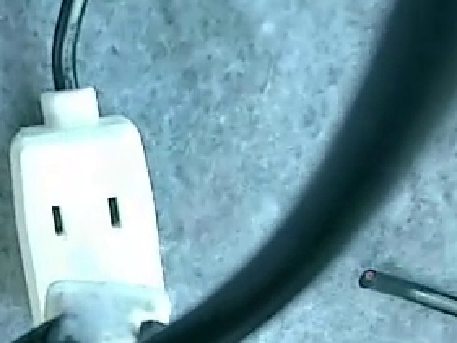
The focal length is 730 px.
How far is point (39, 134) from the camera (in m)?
0.154
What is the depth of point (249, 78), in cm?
17.2
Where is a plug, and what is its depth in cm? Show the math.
Position in the image: (83, 197)
Opposite edges: (18, 233), (155, 212)
Size in pixels = sqrt((155 - 18)^2 + (233 - 212)^2) = 139 px
Real size: about 2.9 cm
Depth = focal length * real size / size in pixels = 730 * 2.9 / 139 = 15.2 cm
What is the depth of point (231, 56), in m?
0.170
